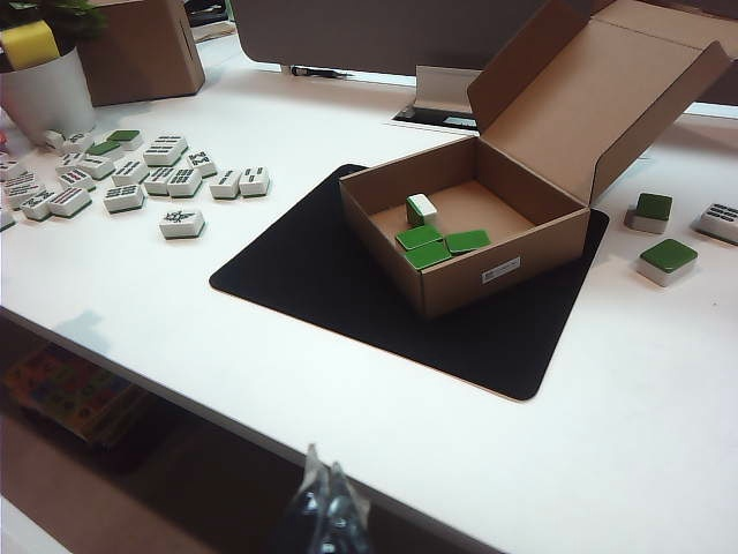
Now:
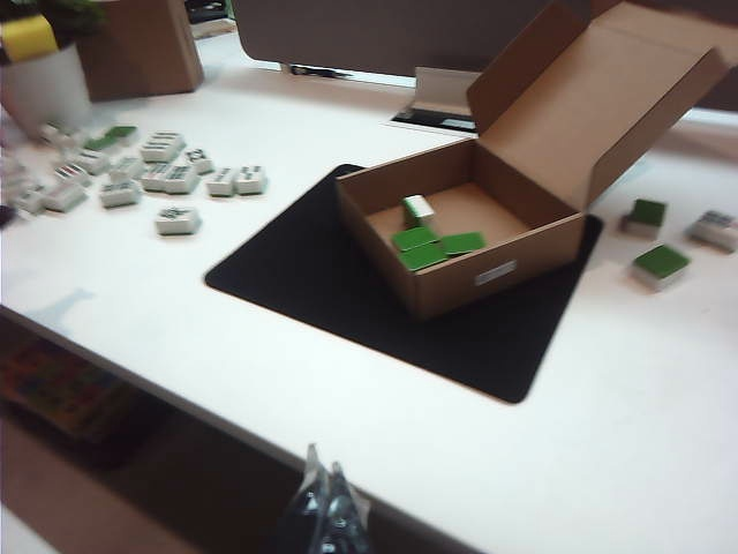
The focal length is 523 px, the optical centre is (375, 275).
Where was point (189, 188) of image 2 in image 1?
[193, 191]
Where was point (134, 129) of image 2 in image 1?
[137, 133]
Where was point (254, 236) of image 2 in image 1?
[258, 237]
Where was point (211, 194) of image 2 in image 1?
[215, 197]
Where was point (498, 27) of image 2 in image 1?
[499, 24]
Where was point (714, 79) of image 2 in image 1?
[715, 73]
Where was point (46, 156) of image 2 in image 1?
[50, 162]
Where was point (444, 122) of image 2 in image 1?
[446, 121]
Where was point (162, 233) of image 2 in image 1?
[166, 237]
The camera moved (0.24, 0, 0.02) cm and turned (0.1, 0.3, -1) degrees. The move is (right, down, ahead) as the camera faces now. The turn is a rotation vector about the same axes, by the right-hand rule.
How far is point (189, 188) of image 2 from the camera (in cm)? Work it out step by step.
In image 1: (193, 191)
Lens distortion: small
Without the rotation = (193, 191) rotated by (-0.1, -0.3, 1) degrees = (191, 189)
Shift in x = 191 - 189 = 2 px, too small to triangulate
Depth by eye ≈ 72.7 cm
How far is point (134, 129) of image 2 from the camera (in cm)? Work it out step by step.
In image 1: (137, 133)
Lens distortion: small
Without the rotation = (137, 133) rotated by (-0.1, -0.3, 1) degrees = (136, 129)
Shift in x = 136 - 134 = 2 px, too small to triangulate
Depth by eye ≈ 87.0 cm
